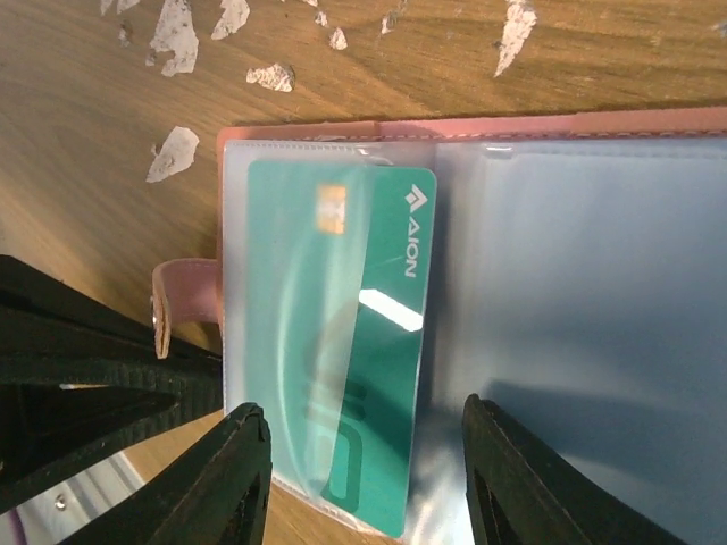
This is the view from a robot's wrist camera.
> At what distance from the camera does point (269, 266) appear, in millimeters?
115 millimeters
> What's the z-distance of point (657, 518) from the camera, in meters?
0.079 meters
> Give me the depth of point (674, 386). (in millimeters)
75 millimeters
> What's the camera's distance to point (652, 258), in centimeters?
7.4 centimeters
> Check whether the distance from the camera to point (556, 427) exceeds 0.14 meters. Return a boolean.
false
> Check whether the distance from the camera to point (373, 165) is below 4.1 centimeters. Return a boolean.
false
